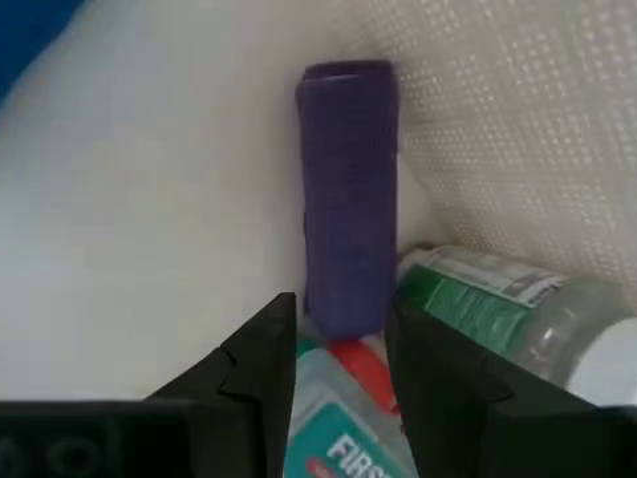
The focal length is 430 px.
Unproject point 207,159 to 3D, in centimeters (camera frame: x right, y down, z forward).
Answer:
(-4.3, -3.1, 16.7)

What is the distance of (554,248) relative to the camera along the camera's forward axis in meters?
0.167

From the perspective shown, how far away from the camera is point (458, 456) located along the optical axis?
2.79 inches

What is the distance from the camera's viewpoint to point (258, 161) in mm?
175

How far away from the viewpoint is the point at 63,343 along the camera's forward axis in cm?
15.8

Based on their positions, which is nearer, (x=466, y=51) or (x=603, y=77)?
(x=603, y=77)

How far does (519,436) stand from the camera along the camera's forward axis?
55 millimetres

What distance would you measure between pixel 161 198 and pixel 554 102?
0.447ft

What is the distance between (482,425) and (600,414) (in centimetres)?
2.3

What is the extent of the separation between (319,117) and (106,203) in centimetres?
8.3

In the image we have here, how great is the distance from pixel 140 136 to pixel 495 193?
0.138 metres

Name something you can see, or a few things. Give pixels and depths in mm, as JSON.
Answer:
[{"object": "purple cylinder", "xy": [349, 186], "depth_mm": 159}]

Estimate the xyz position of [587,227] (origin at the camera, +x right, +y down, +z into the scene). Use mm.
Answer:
(92, -4, 149)

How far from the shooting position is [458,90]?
0.500ft

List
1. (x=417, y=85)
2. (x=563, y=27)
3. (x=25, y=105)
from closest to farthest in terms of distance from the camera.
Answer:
(x=563, y=27), (x=25, y=105), (x=417, y=85)

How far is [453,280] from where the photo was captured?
0.181 meters

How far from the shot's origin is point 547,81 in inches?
4.90

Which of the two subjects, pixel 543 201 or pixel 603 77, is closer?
pixel 603 77
